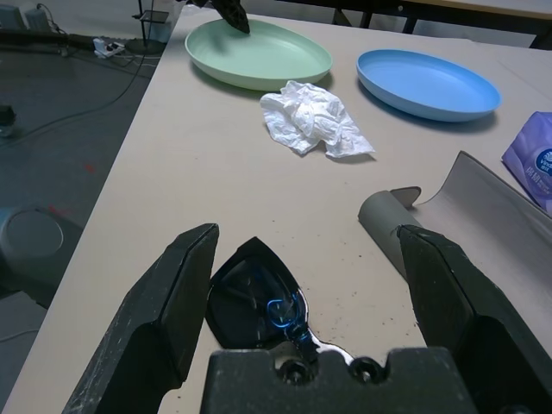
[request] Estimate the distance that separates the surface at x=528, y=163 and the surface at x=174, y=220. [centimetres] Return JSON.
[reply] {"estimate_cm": 32.4}
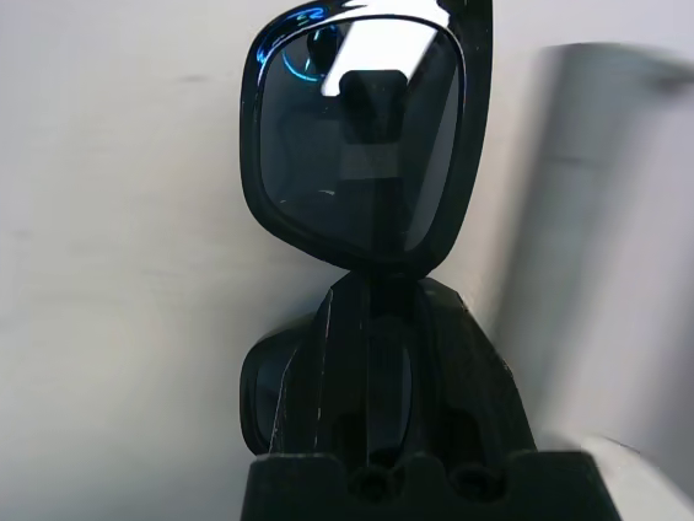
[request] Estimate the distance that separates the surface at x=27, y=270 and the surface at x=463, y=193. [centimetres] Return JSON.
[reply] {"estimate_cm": 13.1}
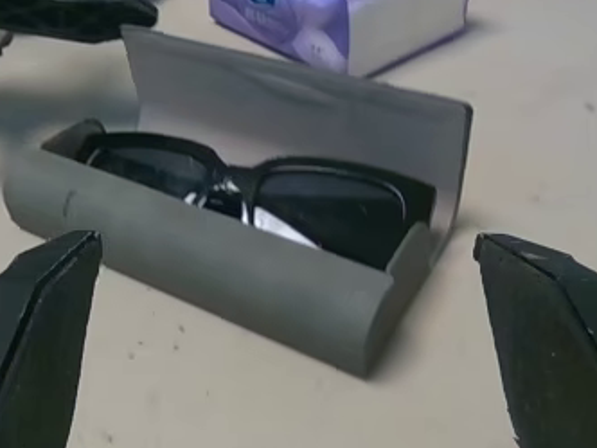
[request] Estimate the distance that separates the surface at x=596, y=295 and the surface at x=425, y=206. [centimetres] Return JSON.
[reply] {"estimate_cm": 14.6}
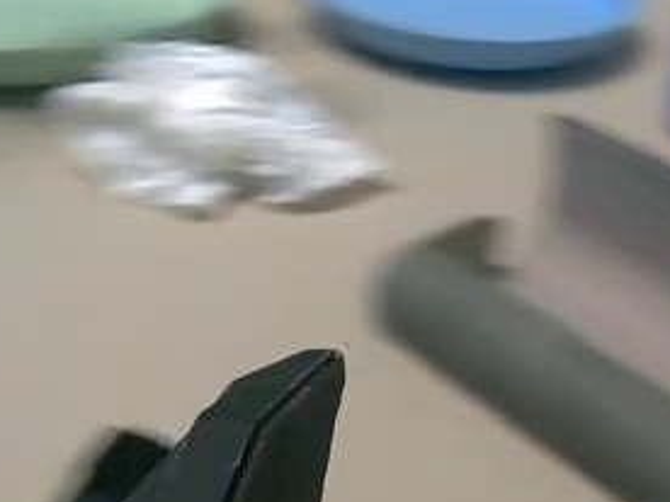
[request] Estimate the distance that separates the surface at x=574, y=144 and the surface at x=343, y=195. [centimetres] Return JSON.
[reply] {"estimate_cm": 9.5}
